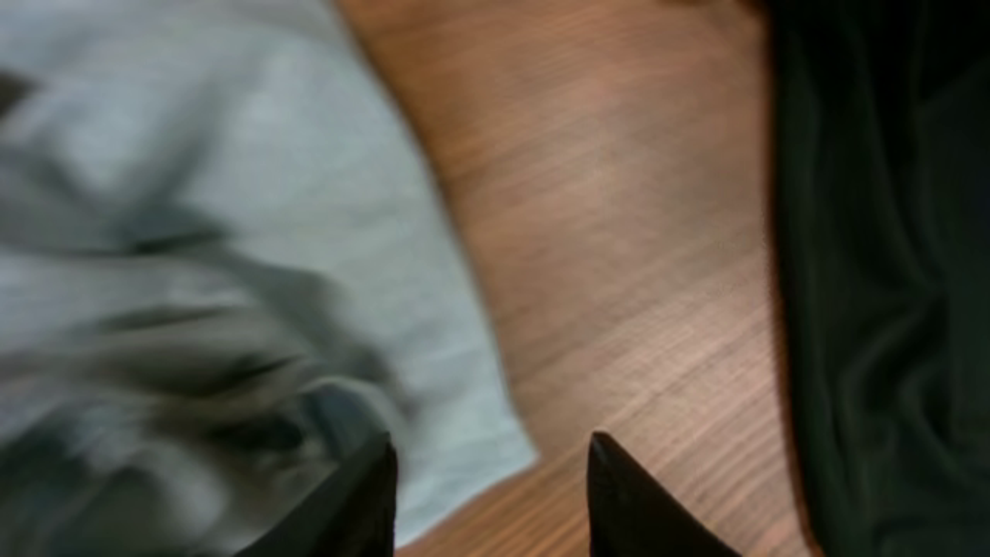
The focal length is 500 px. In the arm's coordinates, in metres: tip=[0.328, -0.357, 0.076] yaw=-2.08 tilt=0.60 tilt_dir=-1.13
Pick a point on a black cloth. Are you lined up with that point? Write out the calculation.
Black cloth: pixel (882, 61)
Spot straight below the gripper: (405, 384)
Offset right in the picture ≈ 0.244 m
Offset up in the picture ≈ 0.151 m
Picture right, in the arm's axes = (cos(yaw), sin(yaw)) = (cos(-2.08), sin(-2.08)) = (-0.487, -0.873)
Picture up, in the arm's axes = (-sin(yaw), cos(yaw)) = (0.873, -0.487)
Move = offset right × picture right + offset up × picture up = 0.244 × (-0.487, -0.873) + 0.151 × (0.873, -0.487) = (0.013, -0.287) m
Target = tip + move = (0.328, -0.357) + (0.013, -0.287) = (0.341, -0.644) m
Length of the move = √(0.013² + (-0.287)²) = 0.287 m
Lined up (within 0.02 m)? 0.287 ≥ 0.02, so no
